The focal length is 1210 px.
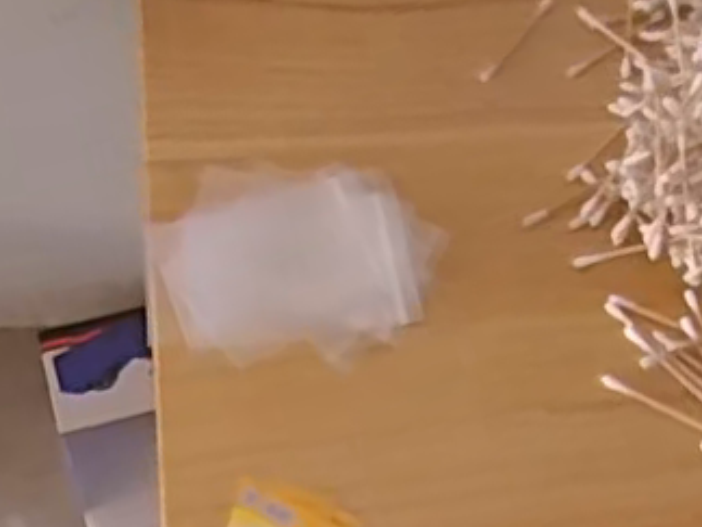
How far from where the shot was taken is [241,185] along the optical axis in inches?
23.26

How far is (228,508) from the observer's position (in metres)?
0.51

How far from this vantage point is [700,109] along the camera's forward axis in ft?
1.84

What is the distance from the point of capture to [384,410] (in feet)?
1.76

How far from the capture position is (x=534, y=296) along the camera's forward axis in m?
0.57

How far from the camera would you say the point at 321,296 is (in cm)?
55.6

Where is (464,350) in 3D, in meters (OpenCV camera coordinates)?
(0.052, 0.039, 0.547)

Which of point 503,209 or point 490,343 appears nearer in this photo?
point 490,343

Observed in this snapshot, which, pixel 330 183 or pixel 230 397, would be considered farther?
pixel 330 183

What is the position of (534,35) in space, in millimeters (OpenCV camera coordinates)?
(102, -126, 676)

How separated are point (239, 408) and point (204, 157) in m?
0.15

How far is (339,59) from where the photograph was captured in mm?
665

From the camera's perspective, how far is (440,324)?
552mm

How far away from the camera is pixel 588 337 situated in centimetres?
55.4

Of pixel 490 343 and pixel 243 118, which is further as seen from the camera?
pixel 243 118

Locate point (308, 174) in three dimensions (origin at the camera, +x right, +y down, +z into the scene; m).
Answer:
(-0.021, -0.044, 0.596)

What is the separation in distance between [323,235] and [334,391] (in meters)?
0.08

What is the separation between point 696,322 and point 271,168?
0.22 m

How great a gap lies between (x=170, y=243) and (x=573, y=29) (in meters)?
0.27

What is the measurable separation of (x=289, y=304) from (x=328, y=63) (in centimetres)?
16.9

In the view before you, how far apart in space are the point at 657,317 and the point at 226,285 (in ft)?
0.66
